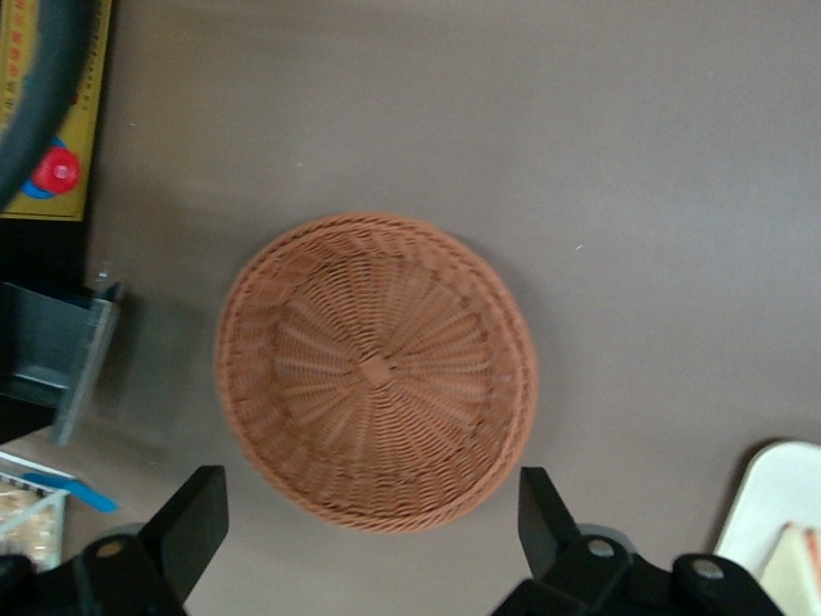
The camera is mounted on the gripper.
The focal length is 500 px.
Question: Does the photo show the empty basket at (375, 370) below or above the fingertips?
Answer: Above

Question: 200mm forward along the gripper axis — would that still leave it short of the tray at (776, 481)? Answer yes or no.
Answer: Yes

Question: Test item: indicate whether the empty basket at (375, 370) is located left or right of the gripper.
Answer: Left

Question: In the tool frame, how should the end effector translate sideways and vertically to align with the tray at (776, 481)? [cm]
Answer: Right: 32.9cm and down: 13.6cm

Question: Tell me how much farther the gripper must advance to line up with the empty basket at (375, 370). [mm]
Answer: ~305mm

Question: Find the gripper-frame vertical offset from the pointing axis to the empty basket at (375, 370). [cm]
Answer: Down: 5.1cm

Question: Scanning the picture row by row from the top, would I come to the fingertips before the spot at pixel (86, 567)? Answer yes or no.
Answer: Yes

